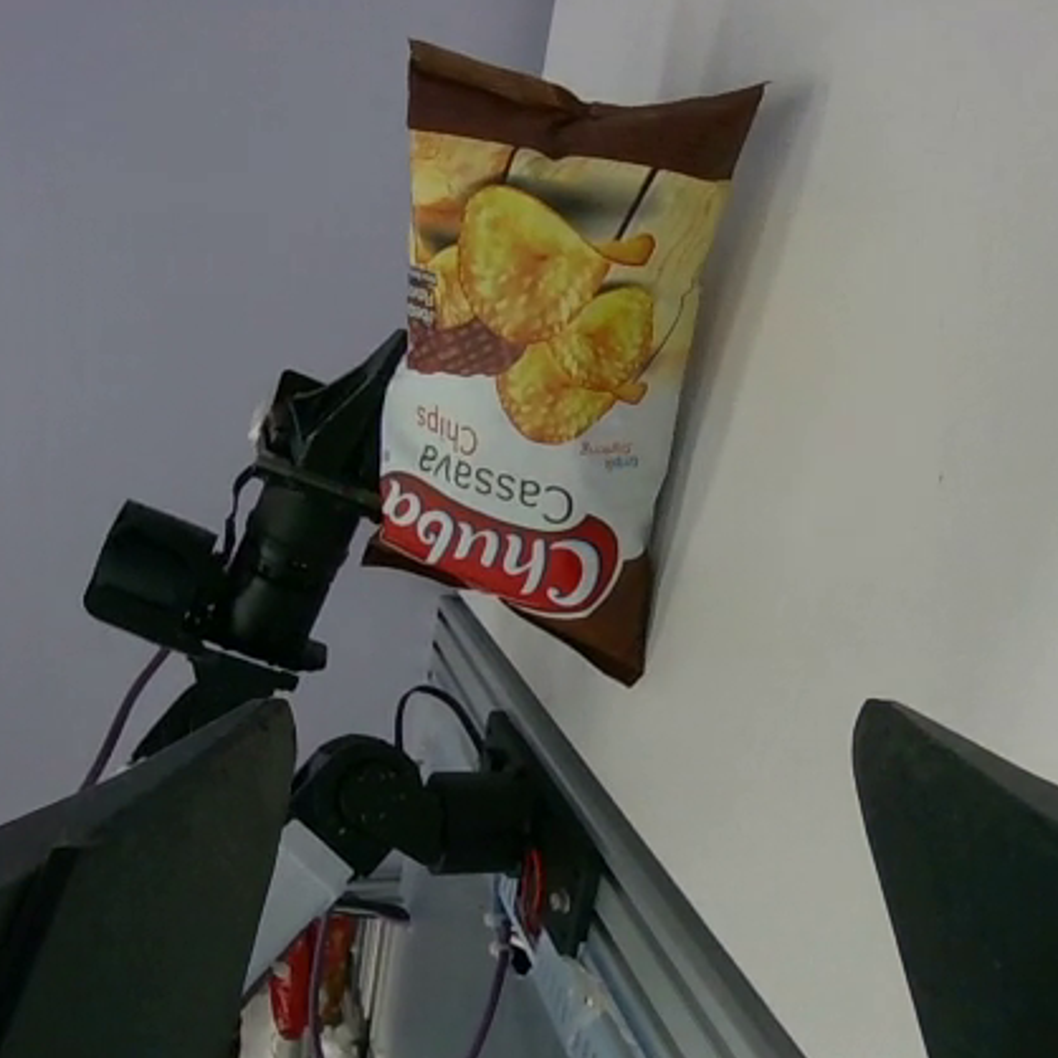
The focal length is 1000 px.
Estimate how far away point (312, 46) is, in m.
0.722
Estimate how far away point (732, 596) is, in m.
0.432
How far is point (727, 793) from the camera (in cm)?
42.3
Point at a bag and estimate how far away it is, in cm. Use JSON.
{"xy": [563, 221], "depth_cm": 41.6}
